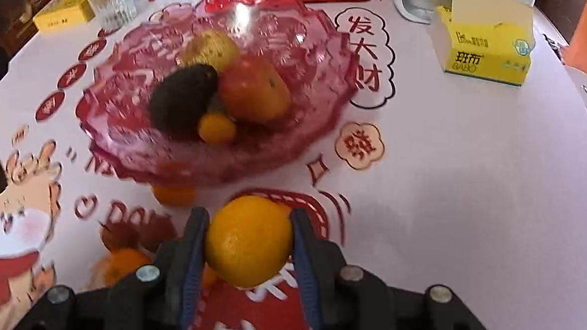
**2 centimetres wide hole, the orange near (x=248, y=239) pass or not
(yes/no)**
No.

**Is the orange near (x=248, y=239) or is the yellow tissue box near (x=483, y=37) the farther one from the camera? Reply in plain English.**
the yellow tissue box

